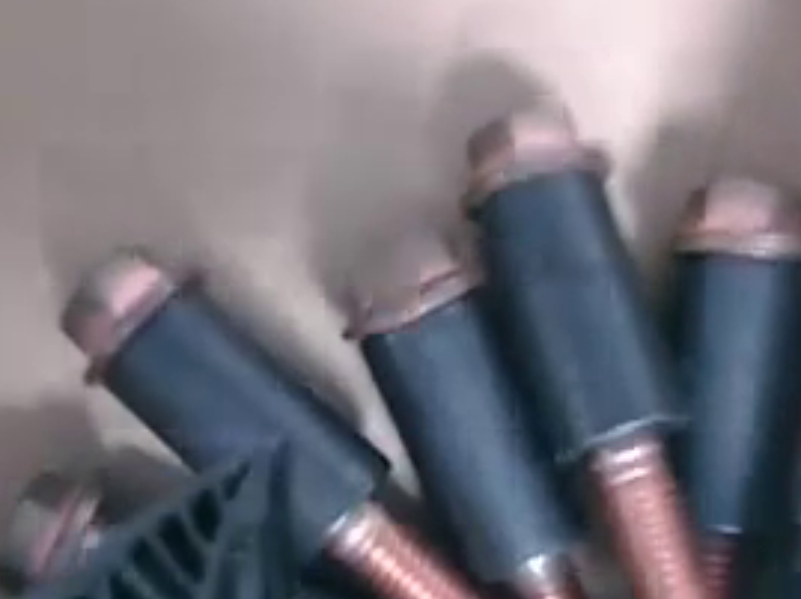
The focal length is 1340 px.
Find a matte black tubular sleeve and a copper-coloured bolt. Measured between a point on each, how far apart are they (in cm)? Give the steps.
Matte black tubular sleeve: pixel (567, 296), depth ≈ 16.6 cm
Copper-coloured bolt: pixel (367, 543), depth ≈ 16.7 cm
Gap across the image ≈ 3.9 cm
Depth gap = 16.7 - 16.6 = 0.1 cm
Total distance = √(gap across the image² + depth gap²) = √(3.9² + 0.1²) = 3.9 cm
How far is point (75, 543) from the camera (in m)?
0.166
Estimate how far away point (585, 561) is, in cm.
17.4
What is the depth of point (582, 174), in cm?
17.2
